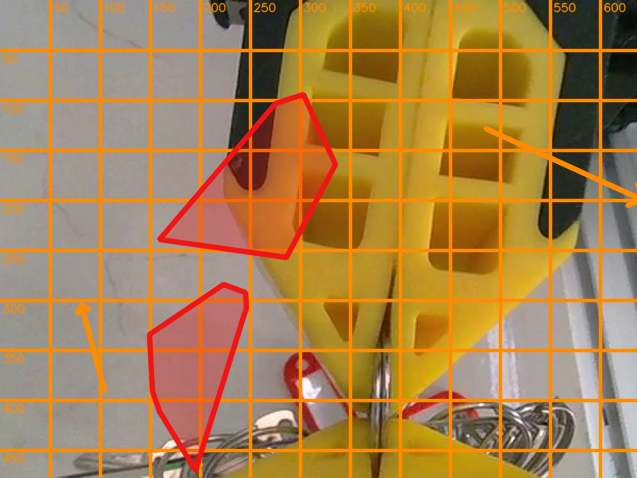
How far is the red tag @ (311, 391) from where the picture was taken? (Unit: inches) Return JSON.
{"value_in": 10.4}
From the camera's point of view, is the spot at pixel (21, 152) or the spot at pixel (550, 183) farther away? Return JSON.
{"value": "spot at pixel (21, 152)"}
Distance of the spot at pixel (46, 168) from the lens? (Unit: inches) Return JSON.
{"value_in": 12.2}
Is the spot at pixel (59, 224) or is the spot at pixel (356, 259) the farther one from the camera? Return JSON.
{"value": "spot at pixel (59, 224)"}
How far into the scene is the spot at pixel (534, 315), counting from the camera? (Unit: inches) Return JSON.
{"value_in": 11.2}
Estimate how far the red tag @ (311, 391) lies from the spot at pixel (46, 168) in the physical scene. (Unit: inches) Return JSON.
{"value_in": 7.0}
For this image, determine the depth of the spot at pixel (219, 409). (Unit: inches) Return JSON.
{"value_in": 10.3}
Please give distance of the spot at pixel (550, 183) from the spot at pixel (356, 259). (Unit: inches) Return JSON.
{"value_in": 1.2}
